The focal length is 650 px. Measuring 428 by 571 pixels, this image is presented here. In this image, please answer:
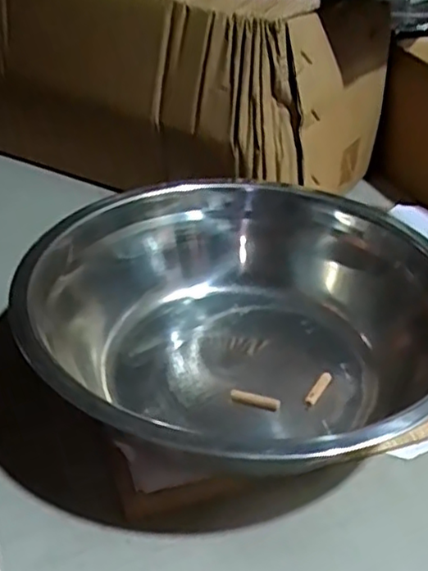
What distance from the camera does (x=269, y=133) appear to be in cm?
48.1

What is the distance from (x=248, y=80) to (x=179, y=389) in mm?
224

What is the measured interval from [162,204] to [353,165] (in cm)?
20.8

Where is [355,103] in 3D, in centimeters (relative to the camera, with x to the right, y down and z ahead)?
(11.4, -14.6, 52.6)

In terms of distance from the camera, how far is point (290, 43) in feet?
1.479

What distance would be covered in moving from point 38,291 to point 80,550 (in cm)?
13.3

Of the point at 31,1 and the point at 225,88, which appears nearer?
the point at 225,88

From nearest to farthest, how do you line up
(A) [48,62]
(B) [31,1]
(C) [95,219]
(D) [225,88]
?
1. (C) [95,219]
2. (D) [225,88]
3. (B) [31,1]
4. (A) [48,62]

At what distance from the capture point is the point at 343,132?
528 mm

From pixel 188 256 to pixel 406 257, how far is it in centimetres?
16.0

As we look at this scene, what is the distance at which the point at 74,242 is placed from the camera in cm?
40.7

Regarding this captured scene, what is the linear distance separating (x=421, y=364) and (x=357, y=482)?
2.90 inches

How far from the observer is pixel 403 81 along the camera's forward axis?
1.870 feet

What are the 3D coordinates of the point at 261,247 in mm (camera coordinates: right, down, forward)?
(32, -25, 439)

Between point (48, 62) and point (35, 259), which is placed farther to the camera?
point (48, 62)

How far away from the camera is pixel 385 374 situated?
36.8 cm

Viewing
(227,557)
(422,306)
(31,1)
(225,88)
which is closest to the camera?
(227,557)

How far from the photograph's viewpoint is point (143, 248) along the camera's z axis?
0.445 m

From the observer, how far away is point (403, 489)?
1.111ft

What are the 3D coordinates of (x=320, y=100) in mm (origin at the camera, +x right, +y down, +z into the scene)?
(79, -137, 486)

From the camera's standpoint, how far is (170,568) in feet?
1.000

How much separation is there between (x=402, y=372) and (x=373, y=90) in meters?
0.283

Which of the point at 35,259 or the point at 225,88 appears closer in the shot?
the point at 35,259
